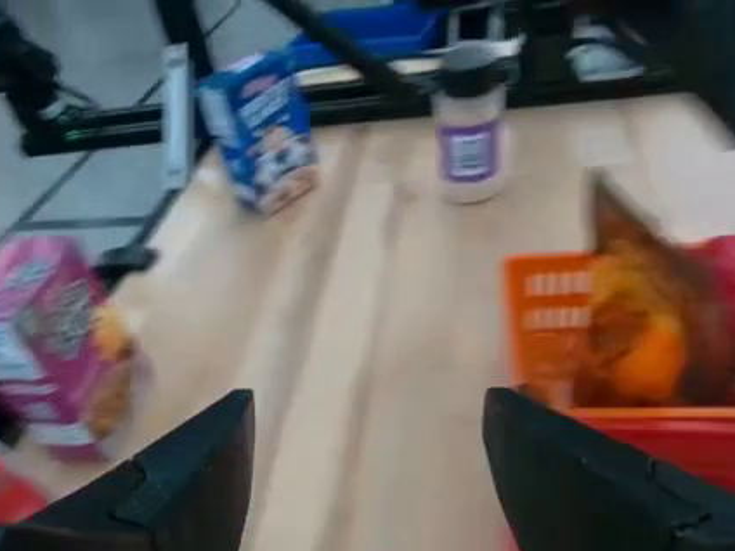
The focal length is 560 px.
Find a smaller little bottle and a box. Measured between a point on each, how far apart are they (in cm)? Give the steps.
Smaller little bottle: pixel (470, 97), depth ≈ 40.8 cm
Box: pixel (250, 97), depth ≈ 44.7 cm
Offset across the image ≈ 16.6 cm
Depth offset = 44.7 - 40.8 = 3.9 cm
Distance = √(offset across the image² + depth offset²) = √(16.6² + 3.9²) = 17.1 cm
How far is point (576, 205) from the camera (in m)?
0.431
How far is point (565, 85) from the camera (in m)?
0.536
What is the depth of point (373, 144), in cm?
56.8
